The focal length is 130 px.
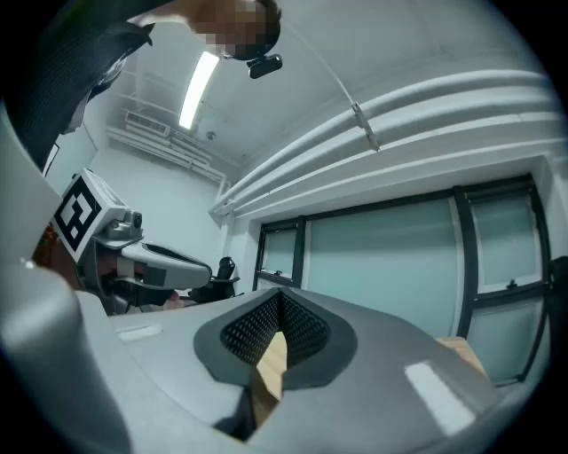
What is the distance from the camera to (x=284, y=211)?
1701 millimetres

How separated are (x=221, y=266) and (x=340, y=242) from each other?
168.3 centimetres

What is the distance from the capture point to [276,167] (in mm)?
1178

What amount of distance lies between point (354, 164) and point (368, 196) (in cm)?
30.9

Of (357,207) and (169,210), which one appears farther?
(169,210)

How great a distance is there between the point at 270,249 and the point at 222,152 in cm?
232.7

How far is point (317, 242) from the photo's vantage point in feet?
5.298

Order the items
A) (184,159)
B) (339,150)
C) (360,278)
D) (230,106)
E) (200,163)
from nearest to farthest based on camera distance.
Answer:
(339,150)
(360,278)
(230,106)
(184,159)
(200,163)

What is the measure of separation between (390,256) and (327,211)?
32.68 inches

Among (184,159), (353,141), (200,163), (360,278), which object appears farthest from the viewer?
(200,163)

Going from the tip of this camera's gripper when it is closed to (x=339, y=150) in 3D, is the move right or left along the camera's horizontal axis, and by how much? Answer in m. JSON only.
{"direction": "right", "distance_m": 0.437}

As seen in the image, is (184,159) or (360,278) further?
(184,159)

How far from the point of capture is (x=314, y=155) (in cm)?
102.4

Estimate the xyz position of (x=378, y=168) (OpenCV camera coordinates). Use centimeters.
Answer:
(82.6, -47.0, 95.9)

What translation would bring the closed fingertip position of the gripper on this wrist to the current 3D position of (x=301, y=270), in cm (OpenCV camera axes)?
(24.8, 52.7, 151.1)

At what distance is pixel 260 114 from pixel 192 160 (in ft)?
5.053

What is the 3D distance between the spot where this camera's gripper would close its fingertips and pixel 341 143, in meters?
1.071

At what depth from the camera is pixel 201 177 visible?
8.662ft

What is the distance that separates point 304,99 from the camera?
4.910 feet

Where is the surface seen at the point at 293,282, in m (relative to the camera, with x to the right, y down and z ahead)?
(0.143, 0.743, 1.610)

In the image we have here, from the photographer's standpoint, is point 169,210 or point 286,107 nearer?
point 286,107

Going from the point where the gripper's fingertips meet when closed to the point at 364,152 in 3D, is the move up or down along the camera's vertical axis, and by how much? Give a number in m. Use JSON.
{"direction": "up", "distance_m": 0.587}

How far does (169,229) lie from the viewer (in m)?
2.104

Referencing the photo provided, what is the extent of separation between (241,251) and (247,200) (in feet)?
2.909

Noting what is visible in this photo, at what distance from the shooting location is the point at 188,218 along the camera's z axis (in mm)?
2395

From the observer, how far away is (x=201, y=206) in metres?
2.599

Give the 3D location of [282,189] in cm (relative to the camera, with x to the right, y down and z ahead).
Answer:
(0.8, -42.3, 161.9)
